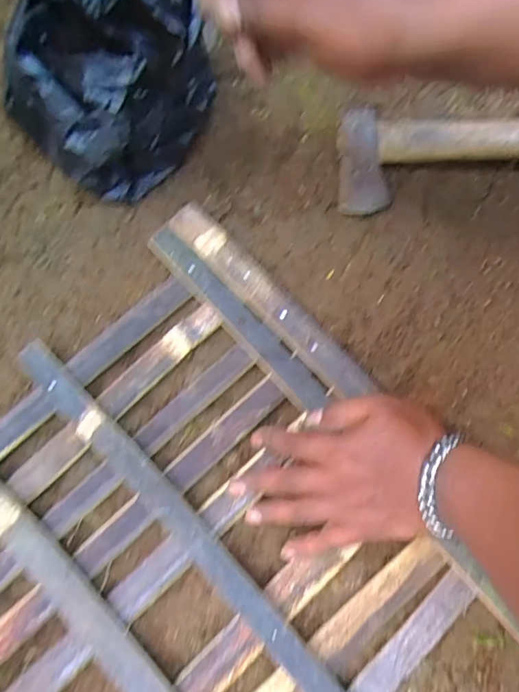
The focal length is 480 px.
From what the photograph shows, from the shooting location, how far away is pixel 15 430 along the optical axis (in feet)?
1.363

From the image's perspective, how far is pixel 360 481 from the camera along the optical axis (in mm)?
350

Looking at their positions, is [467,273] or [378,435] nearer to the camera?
[378,435]

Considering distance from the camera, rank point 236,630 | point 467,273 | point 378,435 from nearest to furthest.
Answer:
point 378,435 < point 236,630 < point 467,273

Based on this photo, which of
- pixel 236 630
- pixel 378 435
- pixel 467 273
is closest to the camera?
pixel 378 435

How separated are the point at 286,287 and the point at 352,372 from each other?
0.095 m

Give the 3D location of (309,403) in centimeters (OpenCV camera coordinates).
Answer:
(4.2, 4.8, 40.6)

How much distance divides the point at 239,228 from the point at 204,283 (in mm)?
65

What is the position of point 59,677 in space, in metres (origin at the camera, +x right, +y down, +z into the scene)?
(-0.153, 0.255, 0.384)

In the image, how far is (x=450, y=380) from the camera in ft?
1.374

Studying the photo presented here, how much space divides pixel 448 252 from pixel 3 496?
43.2 cm

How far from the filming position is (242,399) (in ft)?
1.368

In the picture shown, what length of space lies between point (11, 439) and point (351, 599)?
30.9 cm

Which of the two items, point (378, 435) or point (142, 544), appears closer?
point (378, 435)

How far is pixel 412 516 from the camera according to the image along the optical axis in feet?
1.150

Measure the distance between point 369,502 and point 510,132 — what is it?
1.128 ft

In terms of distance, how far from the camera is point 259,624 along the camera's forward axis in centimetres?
36.7

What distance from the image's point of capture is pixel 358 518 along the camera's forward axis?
0.362 m

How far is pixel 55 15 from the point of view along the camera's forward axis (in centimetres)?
41.0

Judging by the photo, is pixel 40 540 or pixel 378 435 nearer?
pixel 378 435

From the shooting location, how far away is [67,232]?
0.459 metres

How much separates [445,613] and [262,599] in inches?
5.58

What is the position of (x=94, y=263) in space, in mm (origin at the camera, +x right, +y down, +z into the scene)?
(-154, -78, 455)
